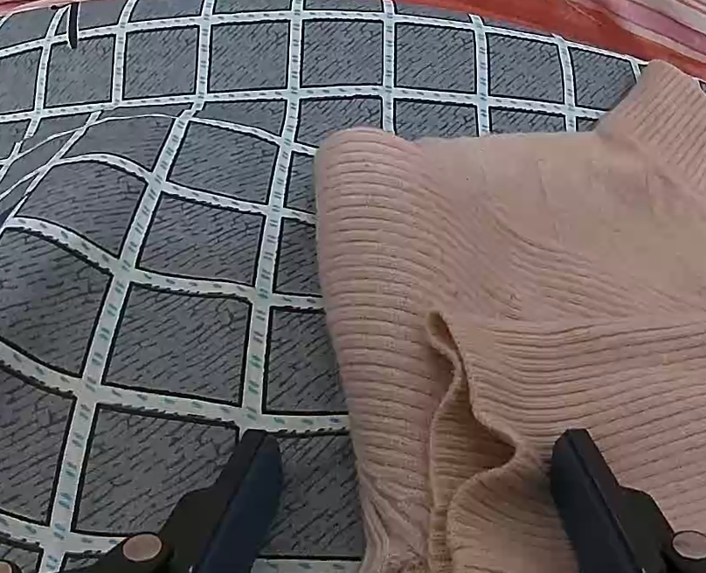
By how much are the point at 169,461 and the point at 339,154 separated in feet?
0.301

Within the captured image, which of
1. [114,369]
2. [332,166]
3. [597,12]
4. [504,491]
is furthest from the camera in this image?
[597,12]

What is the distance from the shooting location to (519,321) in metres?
0.121

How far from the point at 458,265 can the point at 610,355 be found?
0.145 ft

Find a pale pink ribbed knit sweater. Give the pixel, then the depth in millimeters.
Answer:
(688, 310), 144 millimeters

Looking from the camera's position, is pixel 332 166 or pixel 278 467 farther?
pixel 332 166

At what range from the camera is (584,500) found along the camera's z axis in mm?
82

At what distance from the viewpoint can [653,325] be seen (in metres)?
0.128

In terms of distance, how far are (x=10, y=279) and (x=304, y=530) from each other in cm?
9.7

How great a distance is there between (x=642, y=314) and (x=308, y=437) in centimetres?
9.9

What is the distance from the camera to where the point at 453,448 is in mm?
99

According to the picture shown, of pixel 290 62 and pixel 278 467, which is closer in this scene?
pixel 278 467

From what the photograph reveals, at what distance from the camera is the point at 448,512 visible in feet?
0.286

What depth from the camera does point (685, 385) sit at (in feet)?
0.372

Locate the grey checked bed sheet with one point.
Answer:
(76, 310)

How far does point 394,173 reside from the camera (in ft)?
0.461

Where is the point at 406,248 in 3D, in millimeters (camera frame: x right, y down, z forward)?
(13, -9, 128)

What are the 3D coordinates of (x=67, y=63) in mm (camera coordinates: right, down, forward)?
(-141, -107, 218)

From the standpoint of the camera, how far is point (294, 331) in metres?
0.143
